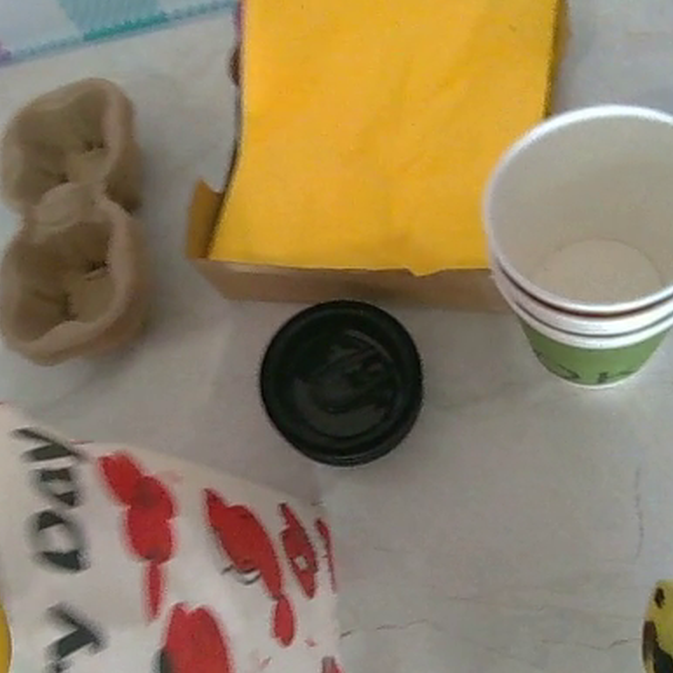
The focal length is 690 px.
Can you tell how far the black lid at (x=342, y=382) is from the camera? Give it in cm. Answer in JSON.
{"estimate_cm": 39.3}
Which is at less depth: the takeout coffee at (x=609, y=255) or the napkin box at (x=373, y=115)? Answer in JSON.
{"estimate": "takeout coffee"}
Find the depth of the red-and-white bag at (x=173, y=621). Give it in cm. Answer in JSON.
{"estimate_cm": 20.5}
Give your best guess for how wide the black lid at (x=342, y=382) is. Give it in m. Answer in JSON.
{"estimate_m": 0.091}
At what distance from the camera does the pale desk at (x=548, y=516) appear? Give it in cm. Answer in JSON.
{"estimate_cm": 36.1}
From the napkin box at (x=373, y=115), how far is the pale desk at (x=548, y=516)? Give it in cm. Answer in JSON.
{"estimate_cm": 26.3}
